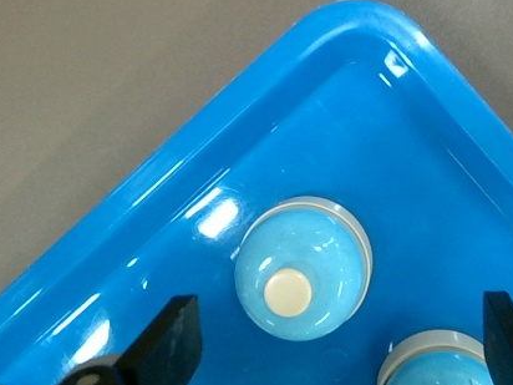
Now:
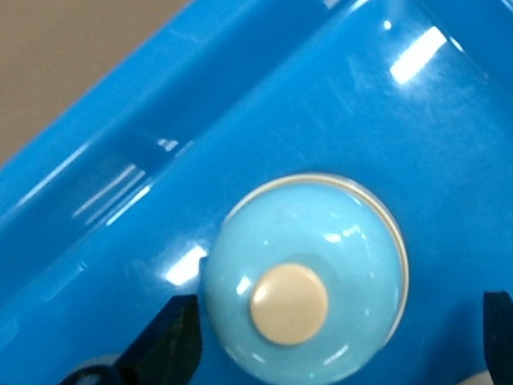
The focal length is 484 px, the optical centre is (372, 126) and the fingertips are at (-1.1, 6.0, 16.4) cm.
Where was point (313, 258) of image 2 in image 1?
[303, 263]
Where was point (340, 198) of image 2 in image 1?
[323, 221]
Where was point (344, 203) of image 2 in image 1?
[325, 224]
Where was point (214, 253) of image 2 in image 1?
[240, 255]
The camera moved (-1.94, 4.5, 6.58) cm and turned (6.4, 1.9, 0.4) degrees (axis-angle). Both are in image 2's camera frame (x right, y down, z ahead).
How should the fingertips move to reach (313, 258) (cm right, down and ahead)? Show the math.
Match in image 1: (303, 263)
Lens distortion: small
With the camera's turn undone = (303, 263) rotated by (-6.4, -1.9, -0.4) degrees = (285, 325)
Disparity in y = 325 − 258 = 67 px
Pixels from centre = 325 − 126 = 199 px
Depth = (focal length × move down − pixels from centre × move ahead) / disparity = (484 × 4.5 − 199 × 6.58) / 67 = (2178 − 1309.42) / 67 = 868.58 / 67 = 13.0 cm
Right of the camera = (x − centre x) × depth / focal length = (313 − 372) × 13.0 / 484 = -1.6 cm
Down from the camera = (y − centre y) × depth / focal length = (258 − 126) × 13.0 / 484 = 3.5 cm
From the fingertips = (right, down, depth) − fingertips = (-1.6, 3.5, 13.0) − (-1.1, 6.0, 16.4) = (-0.5, -2.5, -3.4) cm
Between the fingers? no
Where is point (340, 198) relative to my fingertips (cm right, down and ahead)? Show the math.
Match in image 1: (323, 221)
Lens distortion: small
With the camera's turn undone = (323, 221) rotated by (-6.4, -1.9, -0.4) degrees = (306, 280)
Disparity in y = 280 − 198 = 82 px
Pixels from centre = 280 − 126 = 154 px
Depth = (focal length × move down − pixels from centre × move ahead) / disparity = (484 × 4.5 − 154 × 6.58) / 82 = (2178 − 1013.32) / 82 = 1164.68 / 82 = 14.2 cm
Right of the camera = (x − centre x) × depth / focal length = (340 − 372) × 14.2 / 484 = -0.9 cm
Down from the camera = (y − centre y) × depth / focal length = (198 − 126) × 14.2 / 484 = 2.1 cm
From the fingertips = (right, down, depth) − fingertips = (-0.9, 2.1, 14.2) − (-1.1, 6.0, 16.4) = (0.2, -3.9, -2.2) cm
Between the fingers? no
